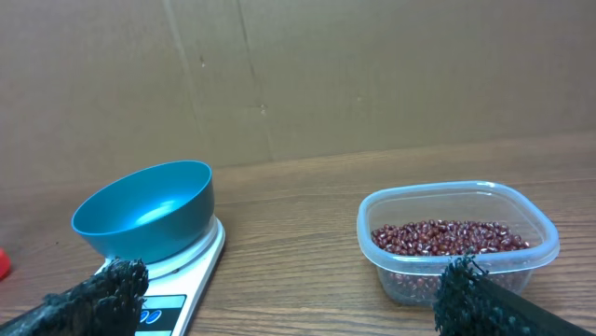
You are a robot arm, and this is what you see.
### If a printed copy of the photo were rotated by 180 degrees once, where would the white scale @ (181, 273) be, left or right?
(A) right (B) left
(A)

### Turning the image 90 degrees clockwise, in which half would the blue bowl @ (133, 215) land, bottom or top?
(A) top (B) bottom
(A)

